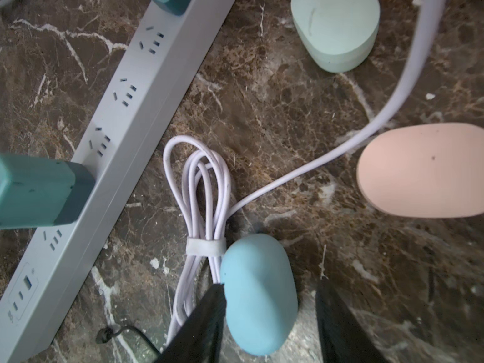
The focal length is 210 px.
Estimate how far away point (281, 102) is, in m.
0.151
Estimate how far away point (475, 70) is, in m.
0.114
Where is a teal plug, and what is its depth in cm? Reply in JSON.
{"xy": [31, 191], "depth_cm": 13.1}
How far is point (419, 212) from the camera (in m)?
0.095
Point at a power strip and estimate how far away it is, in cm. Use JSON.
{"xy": [171, 41], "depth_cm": 15.1}
